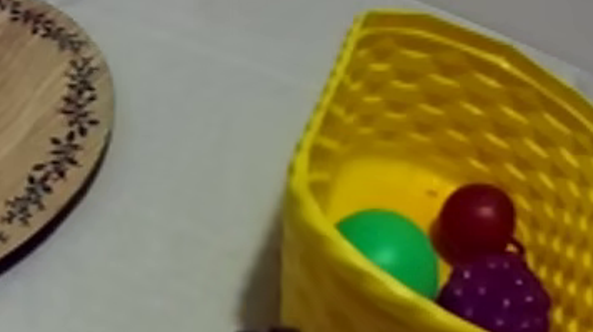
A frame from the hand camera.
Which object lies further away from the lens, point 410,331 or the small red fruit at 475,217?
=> The small red fruit at 475,217, by depth.
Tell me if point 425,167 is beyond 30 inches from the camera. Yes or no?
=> no
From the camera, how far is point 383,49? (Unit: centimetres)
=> Looks like 36.7 centimetres.
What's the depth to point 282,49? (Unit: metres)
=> Its depth is about 0.491 metres.
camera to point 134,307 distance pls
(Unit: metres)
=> 0.297 metres, roughly.
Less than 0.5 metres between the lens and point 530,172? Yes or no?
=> yes
